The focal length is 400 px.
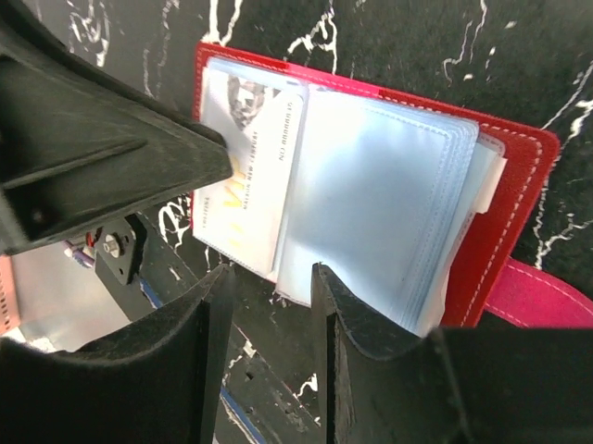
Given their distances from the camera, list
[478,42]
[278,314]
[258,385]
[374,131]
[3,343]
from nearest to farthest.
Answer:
[3,343] < [478,42] < [374,131] < [278,314] < [258,385]

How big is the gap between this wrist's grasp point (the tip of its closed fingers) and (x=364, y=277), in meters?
0.04

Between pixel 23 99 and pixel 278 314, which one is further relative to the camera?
pixel 278 314

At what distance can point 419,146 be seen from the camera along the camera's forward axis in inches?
5.15

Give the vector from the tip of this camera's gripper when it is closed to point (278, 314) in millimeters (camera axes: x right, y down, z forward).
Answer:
(0, 31, 68)

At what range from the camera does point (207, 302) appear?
0.10m

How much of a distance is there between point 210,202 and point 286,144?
61 mm

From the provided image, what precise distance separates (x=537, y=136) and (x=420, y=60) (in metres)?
0.04

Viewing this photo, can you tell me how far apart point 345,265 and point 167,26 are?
15.3 centimetres

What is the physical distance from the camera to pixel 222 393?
0.28m

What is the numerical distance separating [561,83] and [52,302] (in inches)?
23.08

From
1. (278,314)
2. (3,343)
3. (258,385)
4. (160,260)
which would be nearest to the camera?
(3,343)

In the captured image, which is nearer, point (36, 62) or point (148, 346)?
point (148, 346)

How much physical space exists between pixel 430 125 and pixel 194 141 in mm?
87

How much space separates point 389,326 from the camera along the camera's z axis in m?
0.08

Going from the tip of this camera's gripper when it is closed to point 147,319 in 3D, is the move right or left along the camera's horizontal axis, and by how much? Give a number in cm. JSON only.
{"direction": "left", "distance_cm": 2.4}

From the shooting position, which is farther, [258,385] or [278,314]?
[258,385]

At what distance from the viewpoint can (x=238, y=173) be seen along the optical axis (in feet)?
0.62

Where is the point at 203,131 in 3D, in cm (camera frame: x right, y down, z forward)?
(-4.2, -4.0, 18.0)

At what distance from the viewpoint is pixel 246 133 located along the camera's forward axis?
18.0 cm

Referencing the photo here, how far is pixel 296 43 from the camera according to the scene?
160mm

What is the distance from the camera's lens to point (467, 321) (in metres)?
0.14

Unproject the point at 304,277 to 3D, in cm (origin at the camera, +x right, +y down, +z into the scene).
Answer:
(0.3, 2.5, 17.9)

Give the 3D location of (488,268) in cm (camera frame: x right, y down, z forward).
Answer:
(6.3, 1.5, 13.2)

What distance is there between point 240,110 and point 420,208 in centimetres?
9.1

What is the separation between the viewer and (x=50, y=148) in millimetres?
141

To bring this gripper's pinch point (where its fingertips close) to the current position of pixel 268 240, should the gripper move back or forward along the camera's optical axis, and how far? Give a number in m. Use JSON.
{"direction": "forward", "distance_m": 0.040}
